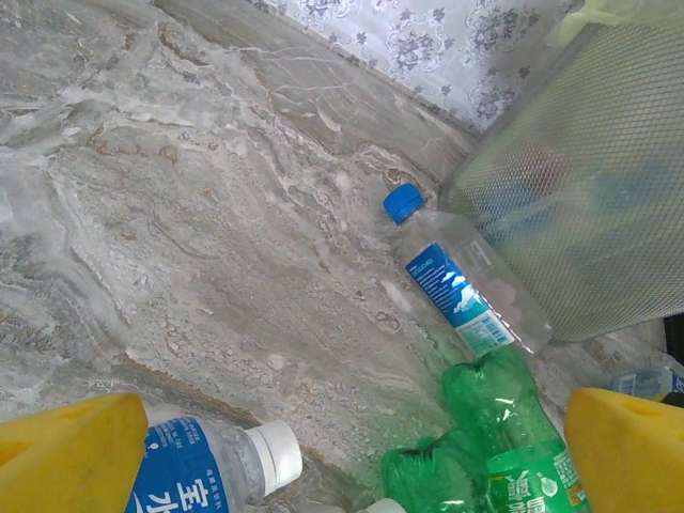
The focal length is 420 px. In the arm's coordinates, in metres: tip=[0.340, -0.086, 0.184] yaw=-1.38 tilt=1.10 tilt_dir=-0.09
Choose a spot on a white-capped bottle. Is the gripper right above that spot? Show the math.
White-capped bottle: pixel (215, 470)
Going straight down, the gripper lands at: (230, 468)
Error right in the image ≈ -0.007 m
Error up in the image ≈ -0.002 m
Image right, in the arm's axes = (cos(yaw), sin(yaw)) = (cos(-1.38), sin(-1.38)) = (0.190, -0.982)
Image up, in the arm's axes = (-sin(yaw), cos(yaw)) = (0.982, 0.190)
Move = error right × image right + error up × image up = -0.007 × (0.190, -0.982) + (-0.002) × (0.982, 0.190) = (-0.003, 0.006) m
Goal = tip + move = (0.340, -0.086) + (-0.003, 0.006) = (0.337, -0.080) m
Length of the move = √((-0.003)² + 0.006²) = 0.007 m
Lined up (within 0.02 m)? 0.007 < 0.02, so yes
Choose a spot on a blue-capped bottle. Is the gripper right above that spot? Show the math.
Blue-capped bottle: pixel (470, 284)
Going straight down, the gripper lands at: (230, 468)
Error right in the image ≈ 0.154 m
Error up in the image ≈ 0.128 m
Image right, in the arm's axes = (cos(yaw), sin(yaw)) = (cos(-1.38), sin(-1.38)) = (0.190, -0.982)
Image up, in the arm's axes = (-sin(yaw), cos(yaw)) = (0.982, 0.190)
Move = error right × image right + error up × image up = 0.154 × (0.190, -0.982) + 0.128 × (0.982, 0.190) = (0.155, -0.127) m
Goal = tip + move = (0.340, -0.086) + (0.155, -0.127) = (0.495, -0.213) m
Length of the move = √(0.155² + (-0.127)²) = 0.200 m
Lined up (within 0.02 m)? 0.200 ≥ 0.02, so no
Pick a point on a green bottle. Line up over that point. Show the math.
Green bottle: pixel (501, 449)
Going straight down, the gripper lands at: (230, 468)
Error right in the image ≈ 0.167 m
Error up in the image ≈ 0.021 m
Image right, in the arm's axes = (cos(yaw), sin(yaw)) = (cos(-1.38), sin(-1.38)) = (0.190, -0.982)
Image up, in the arm's axes = (-sin(yaw), cos(yaw)) = (0.982, 0.190)
Move = error right × image right + error up × image up = 0.167 × (0.190, -0.982) + 0.021 × (0.982, 0.190) = (0.052, -0.160) m
Goal = tip + move = (0.340, -0.086) + (0.052, -0.160) = (0.392, -0.246) m
Length of the move = √(0.052² + (-0.160)²) = 0.168 m
Lined up to begin with (within 0.02 m)? 0.168 ≥ 0.02, so no
